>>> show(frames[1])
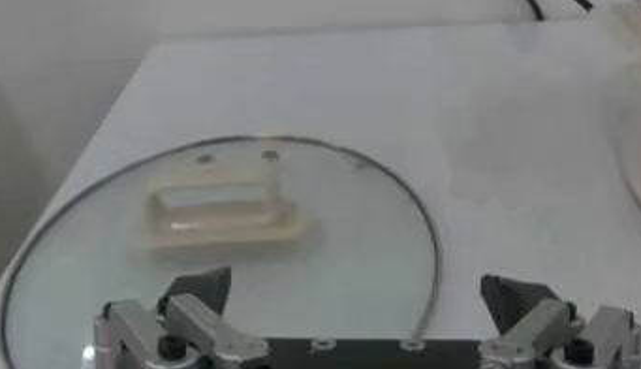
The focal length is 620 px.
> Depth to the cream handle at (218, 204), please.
40.1 centimeters
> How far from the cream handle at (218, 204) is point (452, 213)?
16.5 centimeters
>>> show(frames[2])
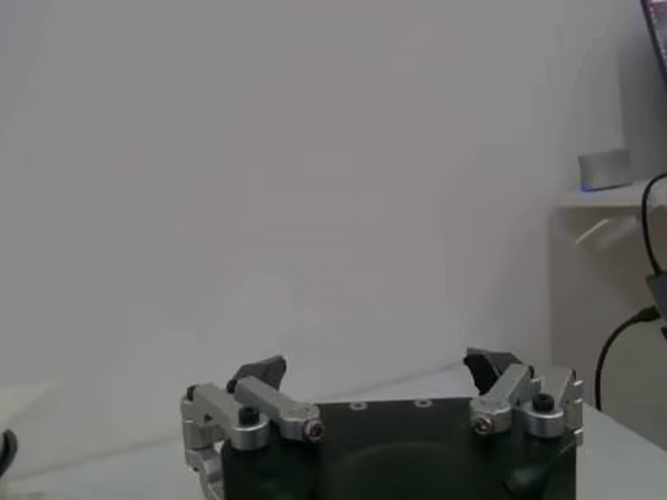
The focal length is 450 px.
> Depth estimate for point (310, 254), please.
60.3 centimeters
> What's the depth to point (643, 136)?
66.3 centimeters
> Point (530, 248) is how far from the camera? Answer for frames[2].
65.2 centimeters
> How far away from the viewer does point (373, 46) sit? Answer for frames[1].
67.1 centimeters
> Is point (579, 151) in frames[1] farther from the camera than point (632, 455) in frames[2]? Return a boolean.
true
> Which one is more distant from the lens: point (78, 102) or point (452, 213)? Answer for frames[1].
point (78, 102)
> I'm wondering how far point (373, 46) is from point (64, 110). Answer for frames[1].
40.5 centimeters
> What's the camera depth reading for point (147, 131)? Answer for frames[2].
55.9 centimeters
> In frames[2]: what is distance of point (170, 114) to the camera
56.1 centimeters
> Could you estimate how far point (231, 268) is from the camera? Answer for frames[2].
59.0 centimeters
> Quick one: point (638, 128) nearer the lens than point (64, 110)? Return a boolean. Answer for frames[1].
true
